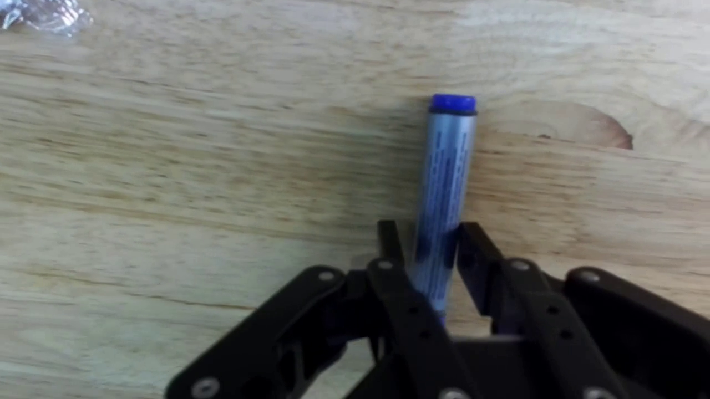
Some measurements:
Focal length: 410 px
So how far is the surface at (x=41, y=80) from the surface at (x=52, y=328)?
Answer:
About 5 inches
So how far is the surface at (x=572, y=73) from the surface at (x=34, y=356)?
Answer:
About 11 inches
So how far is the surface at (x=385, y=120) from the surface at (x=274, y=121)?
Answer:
About 2 inches
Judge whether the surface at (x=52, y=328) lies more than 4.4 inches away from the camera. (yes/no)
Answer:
Yes
